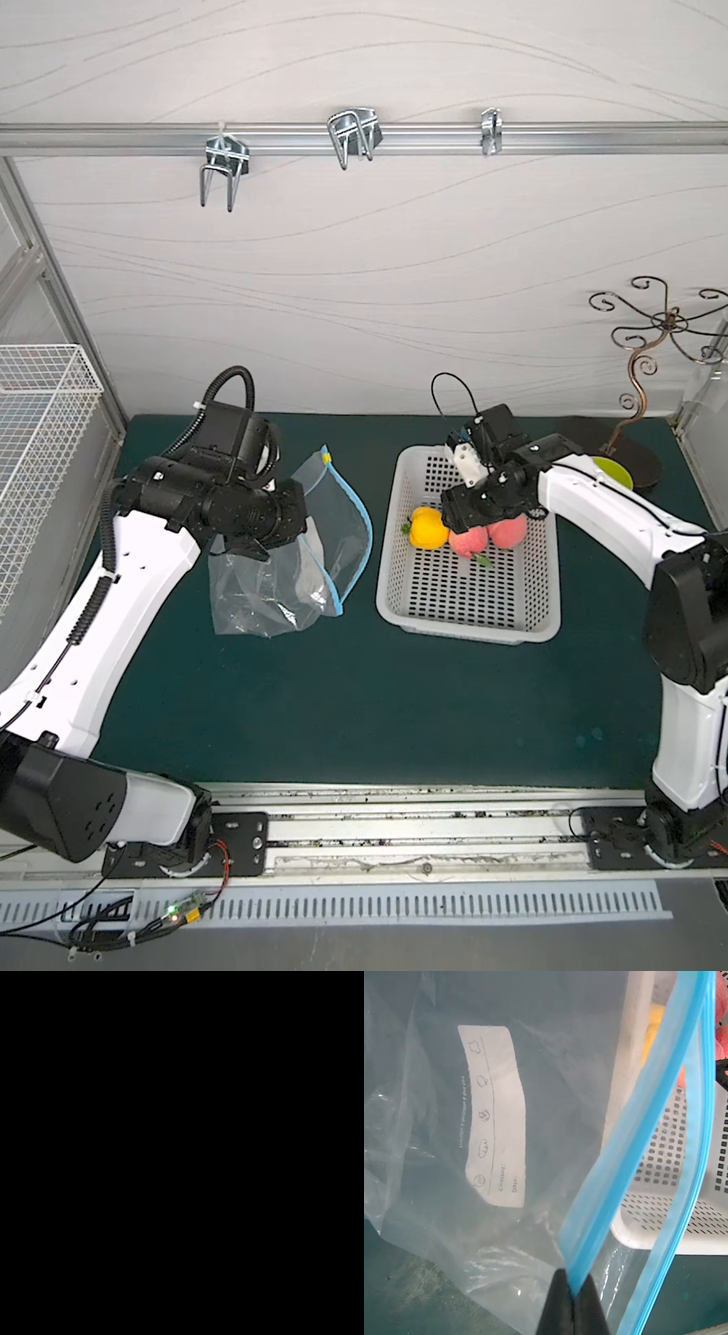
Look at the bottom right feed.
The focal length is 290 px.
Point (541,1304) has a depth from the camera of 353 millimetres.
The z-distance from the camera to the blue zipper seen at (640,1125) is 88 millimetres.
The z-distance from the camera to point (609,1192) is 89 millimetres.
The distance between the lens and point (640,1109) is 90 millimetres.
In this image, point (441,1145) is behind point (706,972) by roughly 239 millimetres.
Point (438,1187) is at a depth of 319 millimetres.
